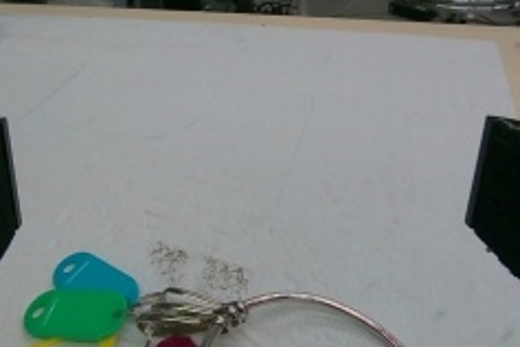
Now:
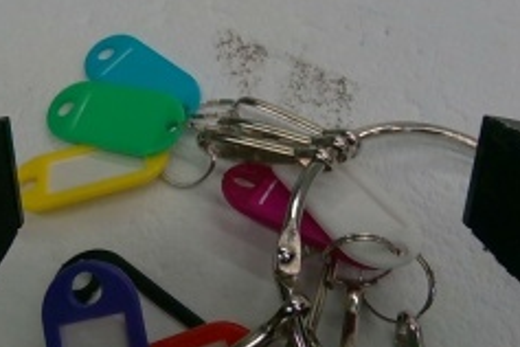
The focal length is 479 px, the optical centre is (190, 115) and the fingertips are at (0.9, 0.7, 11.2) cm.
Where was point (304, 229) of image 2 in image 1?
out of view
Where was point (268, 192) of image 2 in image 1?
out of view
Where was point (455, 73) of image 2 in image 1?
[317, 255]
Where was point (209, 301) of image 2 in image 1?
out of view
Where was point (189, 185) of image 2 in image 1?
out of view
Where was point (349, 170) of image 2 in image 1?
[244, 331]
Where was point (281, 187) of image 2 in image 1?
out of view
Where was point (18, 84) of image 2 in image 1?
[1, 298]
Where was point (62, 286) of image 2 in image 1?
out of view
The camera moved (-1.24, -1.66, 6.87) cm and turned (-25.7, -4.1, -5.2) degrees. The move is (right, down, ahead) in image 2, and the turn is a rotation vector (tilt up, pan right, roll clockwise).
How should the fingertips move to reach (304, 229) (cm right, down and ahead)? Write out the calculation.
Same point in image 1: out of view, so can't triangulate
Depth ≈ 11.6 cm
Right of the camera = (x - centre x) * depth / focal length = (304 - 190) * 11.6 / 479 = 2.8 cm
Down from the camera = (y - centre y) * depth / focal length = (229 - 115) * 11.6 / 479 = 2.8 cm
From the fingertips = (right, down, depth) - fingertips = (2.8, 2.8, 11.6) - (0.9, 0.7, 11.2) = (1.9, 2.1, 0.4) cm
Between the fingers? no
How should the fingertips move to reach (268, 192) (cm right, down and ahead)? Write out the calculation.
Same point in image 1: out of view, so can't triangulate
Depth ≈ 12.6 cm
Right of the camera = (x - centre x) * depth / focal length = (268 - 190) * 12.6 / 479 = 2.1 cm
Down from the camera = (y - centre y) * depth / focal length = (192 - 115) * 12.6 / 479 = 2.0 cm
From the fingertips = (right, down, depth) - fingertips = (2.1, 2.0, 12.6) - (0.9, 0.7, 11.2) = (1.2, 1.3, 1.4) cm
Between the fingers? maybe
